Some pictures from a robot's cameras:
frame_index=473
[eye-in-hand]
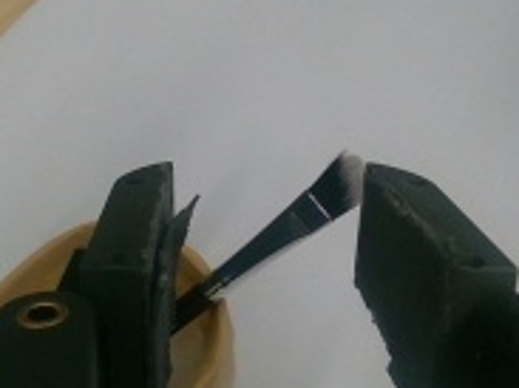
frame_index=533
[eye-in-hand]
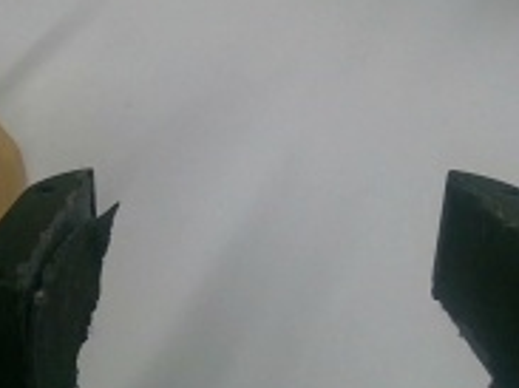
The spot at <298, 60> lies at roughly 27.5 cm from the camera.
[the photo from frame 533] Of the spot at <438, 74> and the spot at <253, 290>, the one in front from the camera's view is the spot at <253, 290>.
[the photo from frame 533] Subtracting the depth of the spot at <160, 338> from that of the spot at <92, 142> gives 3.6 cm.
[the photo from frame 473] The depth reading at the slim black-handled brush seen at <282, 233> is 15.8 cm.
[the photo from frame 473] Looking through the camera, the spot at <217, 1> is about 34.1 cm away.
